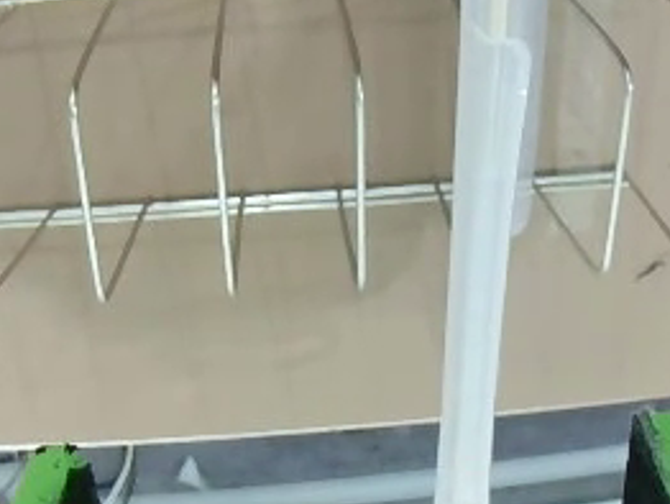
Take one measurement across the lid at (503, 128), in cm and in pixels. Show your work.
True size ~ 1.6 cm
Endpoints: (456, 126), (533, 130)
Size in the image = sqrt((533 - 456)**2 + (130 - 126)**2) = 77 px
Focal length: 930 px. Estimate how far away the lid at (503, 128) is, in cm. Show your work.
Depth = focal length * true size / size in the image = 930 * 1.6 / 77 = 19.3 cm
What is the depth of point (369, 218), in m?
0.361
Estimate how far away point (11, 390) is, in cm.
38.6
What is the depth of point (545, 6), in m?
0.326
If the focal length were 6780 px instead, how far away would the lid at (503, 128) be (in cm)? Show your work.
Depth = focal length * true size / size in the image = 6780 * 1.6 / 77 = 140.9 cm
